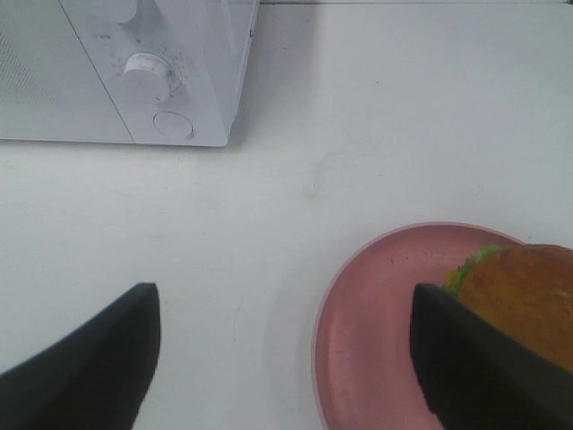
Is the burger seen at x=524, y=296's pixel x-coordinate greater than half the image width?
Options: no | yes
yes
Seen from the wrist camera, if a straight sideways move brings the gripper against the burger seen at x=524, y=296, which side of the burger seen at x=524, y=296, right or left, stays untouched?
Options: left | right
right
